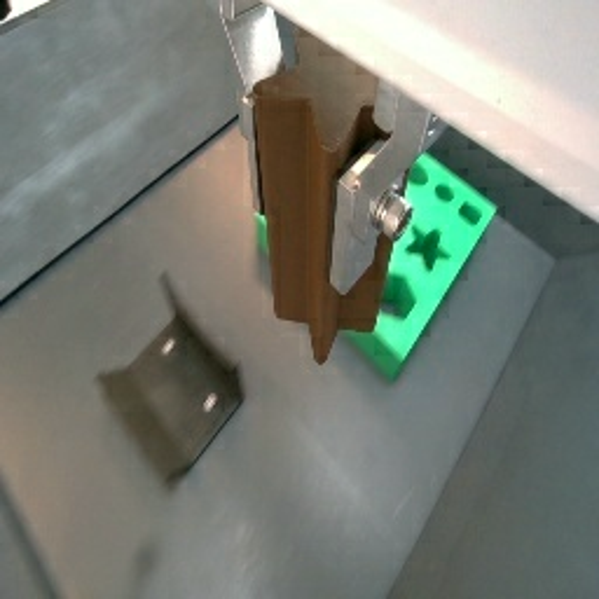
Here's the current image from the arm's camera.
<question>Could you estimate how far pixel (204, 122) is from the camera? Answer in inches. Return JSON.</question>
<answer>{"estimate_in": 23.2}</answer>
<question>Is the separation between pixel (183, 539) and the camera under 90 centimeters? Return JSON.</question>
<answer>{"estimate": true}</answer>
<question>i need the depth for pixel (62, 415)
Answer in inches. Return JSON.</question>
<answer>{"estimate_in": 16.0}</answer>
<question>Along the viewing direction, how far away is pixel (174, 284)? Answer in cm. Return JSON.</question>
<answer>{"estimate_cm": 48.2}</answer>
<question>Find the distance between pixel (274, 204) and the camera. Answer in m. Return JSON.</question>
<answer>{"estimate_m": 0.138}</answer>
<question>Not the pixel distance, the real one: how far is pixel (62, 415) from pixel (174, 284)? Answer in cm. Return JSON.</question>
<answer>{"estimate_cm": 17.0}</answer>
